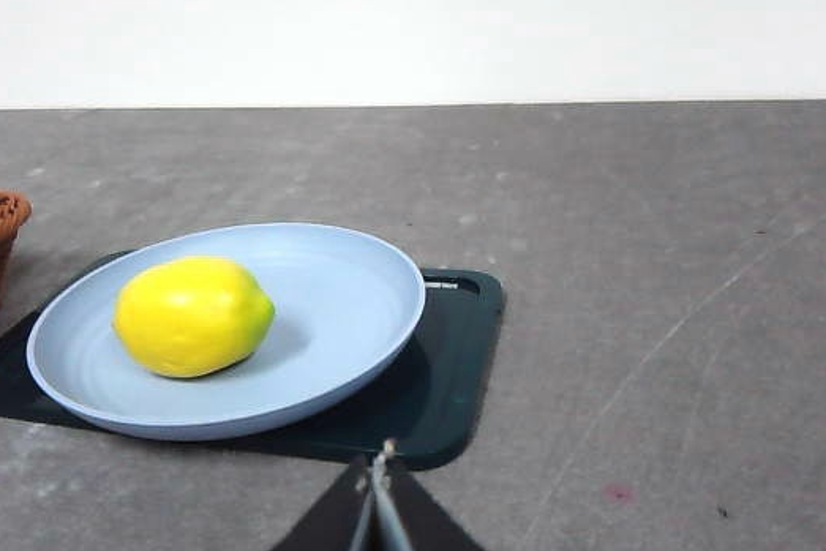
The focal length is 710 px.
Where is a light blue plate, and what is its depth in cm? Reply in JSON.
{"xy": [346, 291], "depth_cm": 40.9}
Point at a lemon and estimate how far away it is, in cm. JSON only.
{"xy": [195, 314], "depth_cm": 32.9}
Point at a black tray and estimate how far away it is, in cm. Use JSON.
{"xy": [422, 403], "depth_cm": 33.1}
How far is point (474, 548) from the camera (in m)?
0.095
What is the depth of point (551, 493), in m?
0.287
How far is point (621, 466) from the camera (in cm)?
29.5
